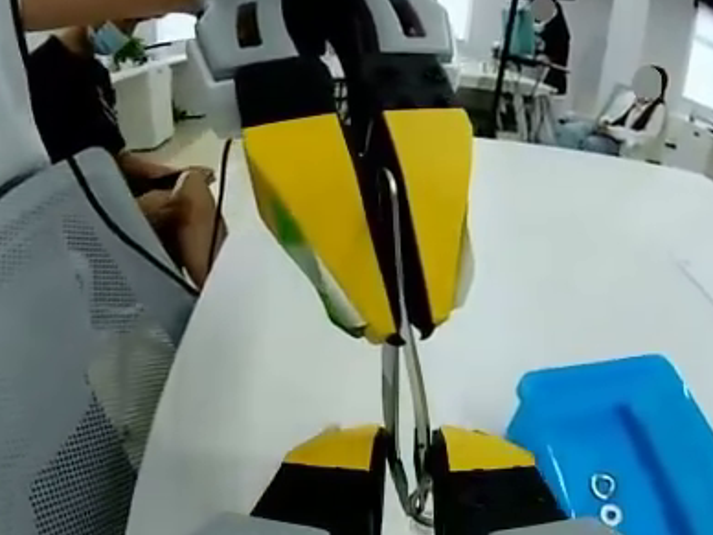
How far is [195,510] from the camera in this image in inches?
7.01

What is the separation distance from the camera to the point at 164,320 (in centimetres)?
31.1

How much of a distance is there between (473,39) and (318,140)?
179.75 inches

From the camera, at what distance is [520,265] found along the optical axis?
0.385 metres

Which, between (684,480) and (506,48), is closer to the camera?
(684,480)

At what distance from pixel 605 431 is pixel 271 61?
0.284 meters

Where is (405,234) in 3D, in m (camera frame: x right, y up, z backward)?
(0.010, 0.007, -0.077)

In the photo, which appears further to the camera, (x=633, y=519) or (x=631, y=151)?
(x=631, y=151)

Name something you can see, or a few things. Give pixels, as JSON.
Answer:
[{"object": "mesh chair", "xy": [6, 410]}]

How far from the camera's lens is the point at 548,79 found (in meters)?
2.164

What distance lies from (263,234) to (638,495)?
420mm

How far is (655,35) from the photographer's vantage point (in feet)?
8.595

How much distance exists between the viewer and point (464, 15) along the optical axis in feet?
11.638

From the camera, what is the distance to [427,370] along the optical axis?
273 millimetres

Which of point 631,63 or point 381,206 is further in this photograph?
point 631,63

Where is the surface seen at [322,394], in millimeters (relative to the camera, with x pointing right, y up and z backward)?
(-25, -86, -254)

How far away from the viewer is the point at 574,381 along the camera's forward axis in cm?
20.2

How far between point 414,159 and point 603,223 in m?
0.531
